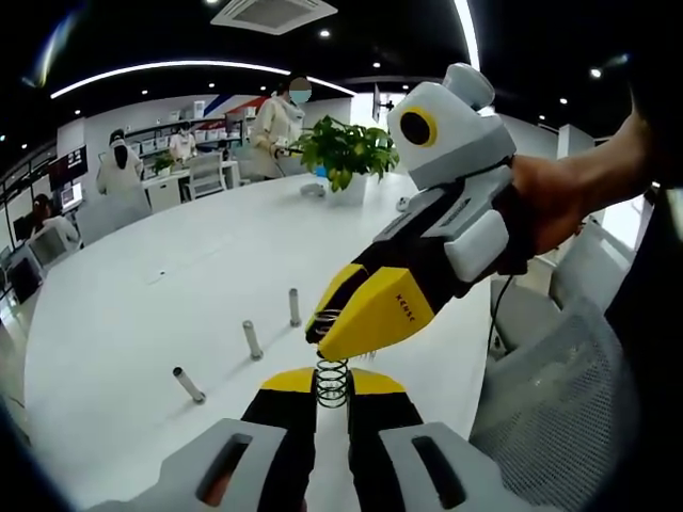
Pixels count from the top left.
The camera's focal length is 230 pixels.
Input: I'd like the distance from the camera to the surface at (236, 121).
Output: 3123 millimetres
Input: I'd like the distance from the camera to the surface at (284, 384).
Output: 86 millimetres
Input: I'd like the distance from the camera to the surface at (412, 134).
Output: 120 millimetres
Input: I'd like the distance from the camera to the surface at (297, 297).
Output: 281 millimetres
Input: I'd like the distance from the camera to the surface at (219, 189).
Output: 2614 millimetres
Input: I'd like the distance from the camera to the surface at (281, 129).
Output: 1294 millimetres
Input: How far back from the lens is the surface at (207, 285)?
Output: 370 millimetres
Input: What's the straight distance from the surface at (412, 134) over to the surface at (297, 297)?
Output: 225 millimetres
